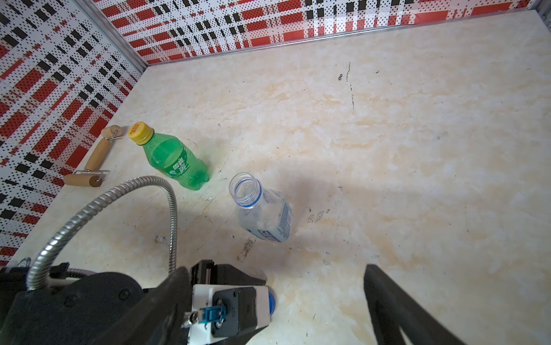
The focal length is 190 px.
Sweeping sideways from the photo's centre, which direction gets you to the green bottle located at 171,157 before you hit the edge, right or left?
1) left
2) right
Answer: 1
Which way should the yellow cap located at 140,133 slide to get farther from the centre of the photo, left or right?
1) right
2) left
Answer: 2
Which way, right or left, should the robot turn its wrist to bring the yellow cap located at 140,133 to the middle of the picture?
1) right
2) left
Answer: 2
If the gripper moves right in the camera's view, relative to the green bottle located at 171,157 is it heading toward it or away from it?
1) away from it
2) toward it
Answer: 1
